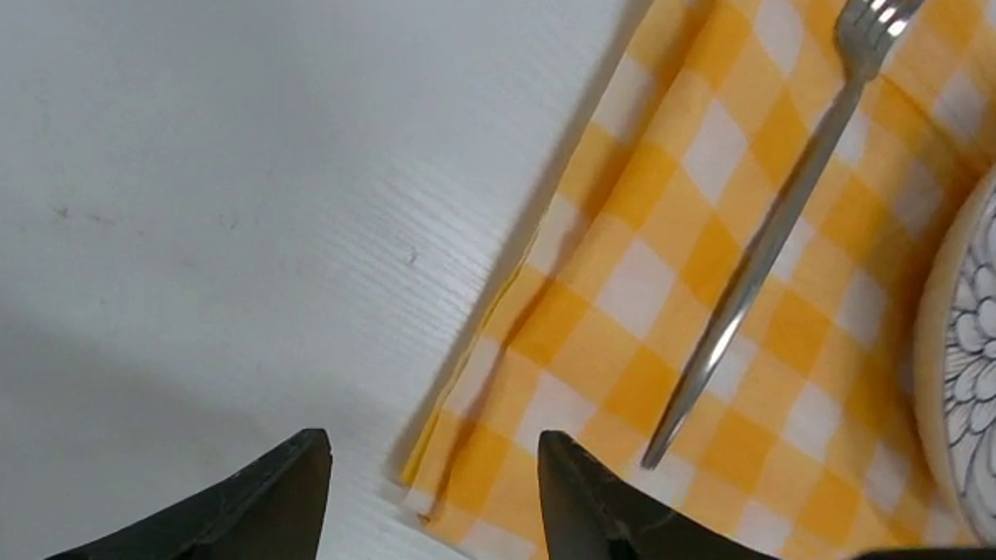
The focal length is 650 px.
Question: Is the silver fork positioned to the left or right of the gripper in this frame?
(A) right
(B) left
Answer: A

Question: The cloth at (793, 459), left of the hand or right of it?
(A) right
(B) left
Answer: A

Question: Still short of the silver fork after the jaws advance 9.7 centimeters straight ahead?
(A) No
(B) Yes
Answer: B

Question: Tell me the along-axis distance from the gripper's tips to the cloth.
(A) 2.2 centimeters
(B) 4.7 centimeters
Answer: B

